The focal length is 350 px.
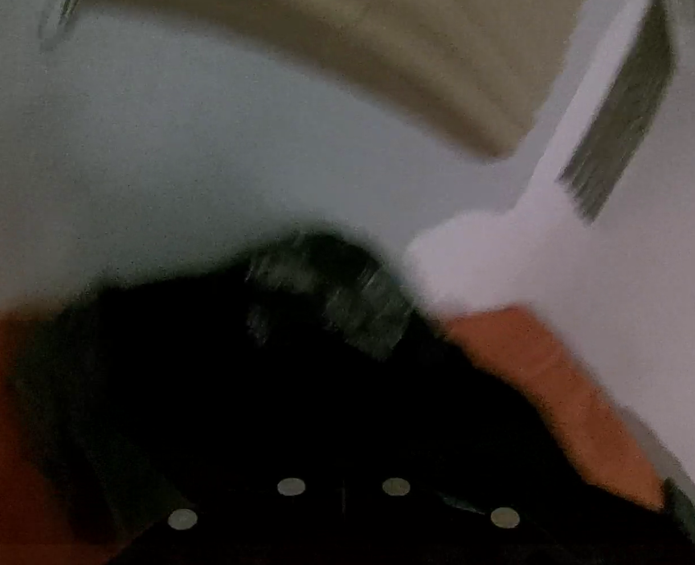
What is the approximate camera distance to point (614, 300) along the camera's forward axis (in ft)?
3.009

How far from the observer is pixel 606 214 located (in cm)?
91.1

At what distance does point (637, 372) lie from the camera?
860 mm

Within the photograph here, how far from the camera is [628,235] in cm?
86.6

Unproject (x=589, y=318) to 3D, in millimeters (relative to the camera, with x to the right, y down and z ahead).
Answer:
(818, 96, 977)

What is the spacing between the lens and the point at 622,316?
899 millimetres

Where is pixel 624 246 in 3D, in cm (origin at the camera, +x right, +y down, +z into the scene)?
(90.1, -15.1, 88.1)

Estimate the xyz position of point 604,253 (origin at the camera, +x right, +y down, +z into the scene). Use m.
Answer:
(0.845, -0.123, 0.931)

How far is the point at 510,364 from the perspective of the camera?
679 millimetres

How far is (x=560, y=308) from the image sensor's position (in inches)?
41.07

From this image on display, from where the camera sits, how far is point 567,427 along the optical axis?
60.1 cm

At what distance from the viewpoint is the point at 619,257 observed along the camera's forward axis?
89.4 centimetres
